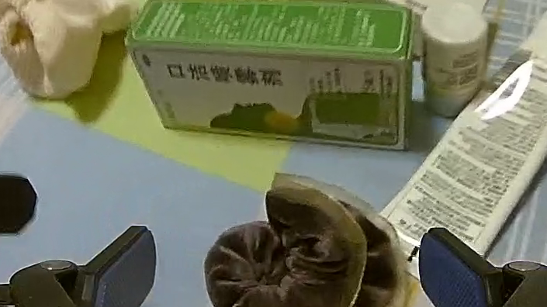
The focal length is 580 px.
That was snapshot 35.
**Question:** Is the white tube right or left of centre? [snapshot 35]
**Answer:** right

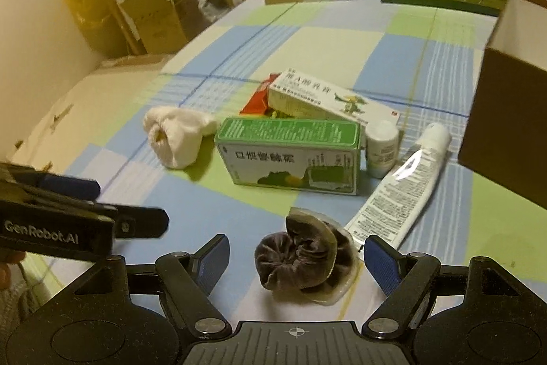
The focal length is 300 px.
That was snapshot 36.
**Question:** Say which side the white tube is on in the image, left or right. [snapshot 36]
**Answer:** right

